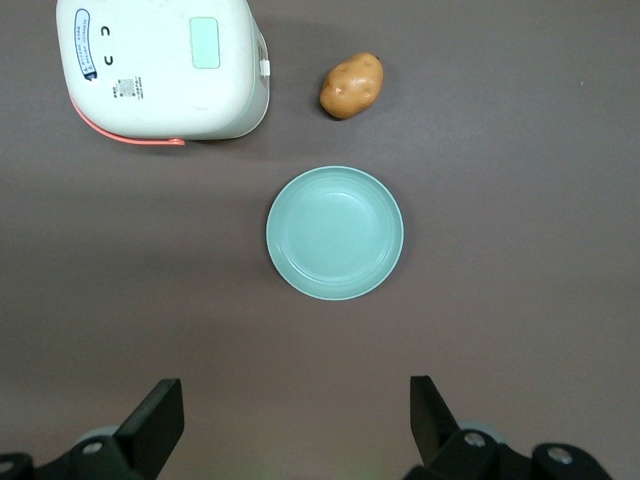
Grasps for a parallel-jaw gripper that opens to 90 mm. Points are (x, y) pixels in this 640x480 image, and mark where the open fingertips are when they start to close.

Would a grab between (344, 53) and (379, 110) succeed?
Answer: Yes

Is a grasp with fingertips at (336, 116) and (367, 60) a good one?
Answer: No

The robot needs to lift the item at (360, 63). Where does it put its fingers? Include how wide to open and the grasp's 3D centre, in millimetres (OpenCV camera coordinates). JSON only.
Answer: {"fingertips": [[335, 59], [368, 117]], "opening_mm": 87, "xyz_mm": [37, -204, 515]}

